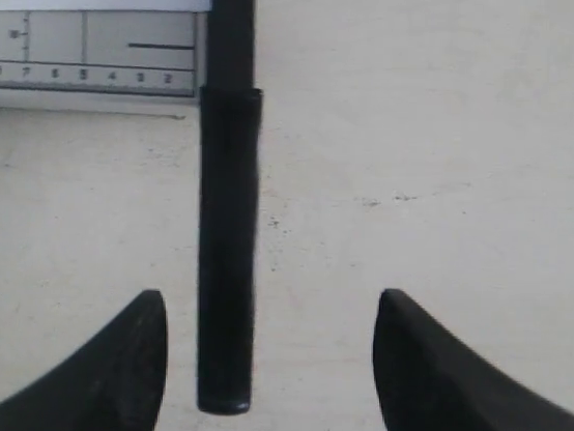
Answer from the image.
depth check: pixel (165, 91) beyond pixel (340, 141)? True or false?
false
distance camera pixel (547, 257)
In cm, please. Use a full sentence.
The range from the camera to pixel (547, 257) is 23.7 centimetres.
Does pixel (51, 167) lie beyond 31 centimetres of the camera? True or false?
false
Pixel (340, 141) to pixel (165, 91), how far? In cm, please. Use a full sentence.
From pixel (340, 141) to pixel (165, 91) it is 8.3 centimetres.
